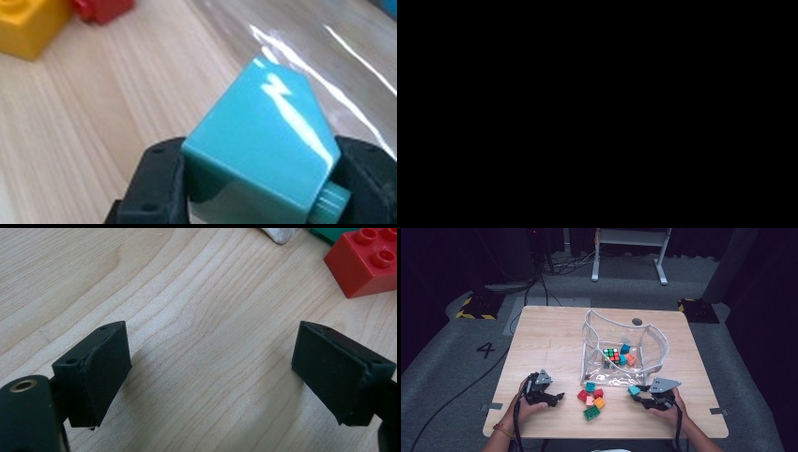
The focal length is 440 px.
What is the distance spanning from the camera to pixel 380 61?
0.179m

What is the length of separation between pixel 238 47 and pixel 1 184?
4.03 inches

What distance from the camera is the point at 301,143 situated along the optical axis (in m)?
0.078

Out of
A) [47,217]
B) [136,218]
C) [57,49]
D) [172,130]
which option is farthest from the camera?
[57,49]

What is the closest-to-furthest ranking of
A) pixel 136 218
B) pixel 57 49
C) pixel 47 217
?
pixel 136 218
pixel 47 217
pixel 57 49

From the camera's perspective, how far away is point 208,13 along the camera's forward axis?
19.6cm

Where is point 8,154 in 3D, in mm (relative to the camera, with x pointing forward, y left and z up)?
(148, 62, -14)

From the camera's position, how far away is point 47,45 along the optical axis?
0.180 metres

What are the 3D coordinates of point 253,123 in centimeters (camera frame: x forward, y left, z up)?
(8.1, -1.0, -0.2)

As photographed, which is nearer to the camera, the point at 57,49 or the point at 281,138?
the point at 281,138

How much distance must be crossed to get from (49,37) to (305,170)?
13.5cm

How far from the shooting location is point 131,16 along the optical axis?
0.193m

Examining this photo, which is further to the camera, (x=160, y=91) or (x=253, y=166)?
(x=160, y=91)

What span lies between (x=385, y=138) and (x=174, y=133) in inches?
3.00

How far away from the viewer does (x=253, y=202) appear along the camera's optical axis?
7.7cm

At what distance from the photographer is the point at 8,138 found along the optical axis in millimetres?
152

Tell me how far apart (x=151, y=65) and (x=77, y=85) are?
0.029 metres

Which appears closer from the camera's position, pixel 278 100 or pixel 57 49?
pixel 278 100

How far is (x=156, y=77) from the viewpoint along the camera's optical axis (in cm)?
17.1

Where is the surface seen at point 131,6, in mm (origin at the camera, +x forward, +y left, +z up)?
(193, 28, 44)

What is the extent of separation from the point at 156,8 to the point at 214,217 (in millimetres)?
127

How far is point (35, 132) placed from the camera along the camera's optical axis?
0.504ft

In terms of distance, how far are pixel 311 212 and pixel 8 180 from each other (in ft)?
0.344
